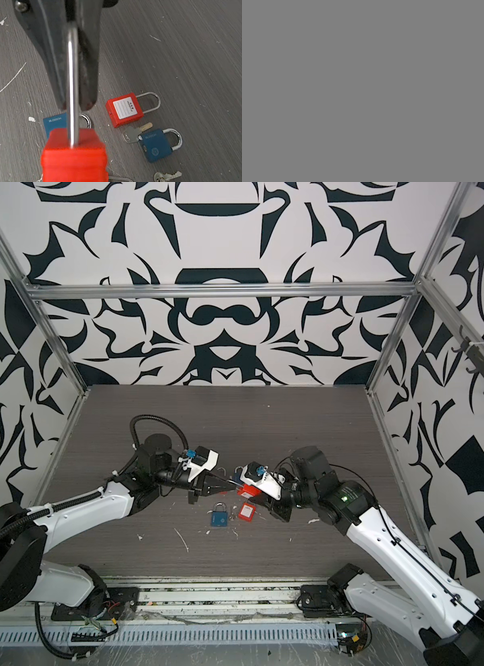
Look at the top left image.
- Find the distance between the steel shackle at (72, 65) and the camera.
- approximately 0.076 meters
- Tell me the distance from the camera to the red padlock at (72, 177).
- approximately 0.063 meters
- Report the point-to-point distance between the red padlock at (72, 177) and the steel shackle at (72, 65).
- approximately 0.036 meters
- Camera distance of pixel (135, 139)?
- approximately 0.333 meters
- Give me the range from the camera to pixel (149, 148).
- approximately 0.320 meters
